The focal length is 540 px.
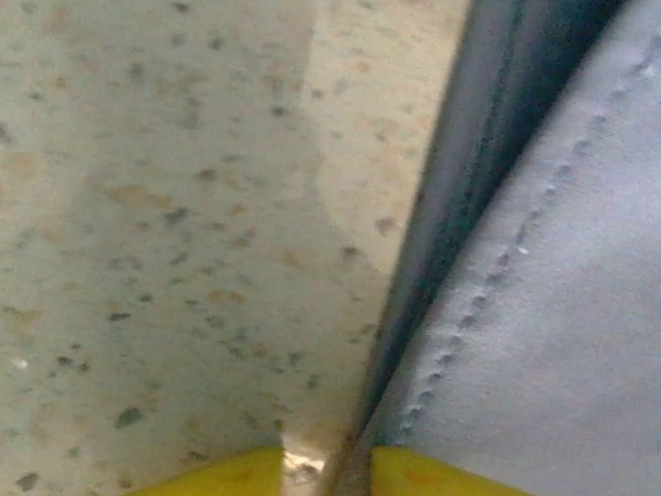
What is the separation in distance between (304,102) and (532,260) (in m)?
0.044

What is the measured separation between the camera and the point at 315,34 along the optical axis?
0.236 ft

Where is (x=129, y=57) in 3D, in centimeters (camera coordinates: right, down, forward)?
(-2.5, -2.4, 6.8)

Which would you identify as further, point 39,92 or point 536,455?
point 536,455

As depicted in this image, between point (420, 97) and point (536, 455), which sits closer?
point (420, 97)

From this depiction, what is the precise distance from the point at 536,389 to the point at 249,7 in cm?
7.8

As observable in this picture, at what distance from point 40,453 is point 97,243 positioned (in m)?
0.035

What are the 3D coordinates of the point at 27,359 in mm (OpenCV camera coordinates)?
(-43, 16, 75)

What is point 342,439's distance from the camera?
92mm

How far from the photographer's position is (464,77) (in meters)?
0.078

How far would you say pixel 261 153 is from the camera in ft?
0.245

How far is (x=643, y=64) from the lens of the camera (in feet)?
0.272

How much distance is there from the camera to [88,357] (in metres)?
0.077

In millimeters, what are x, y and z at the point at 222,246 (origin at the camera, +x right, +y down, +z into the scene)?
(-15, 0, 77)

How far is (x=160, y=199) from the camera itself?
0.240 ft

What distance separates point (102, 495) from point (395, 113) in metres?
0.075

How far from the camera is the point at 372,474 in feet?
0.270

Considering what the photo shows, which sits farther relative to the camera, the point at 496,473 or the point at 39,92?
the point at 496,473

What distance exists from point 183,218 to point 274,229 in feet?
0.042

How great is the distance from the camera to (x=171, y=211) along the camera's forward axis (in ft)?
0.243

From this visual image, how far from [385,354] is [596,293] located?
0.127ft
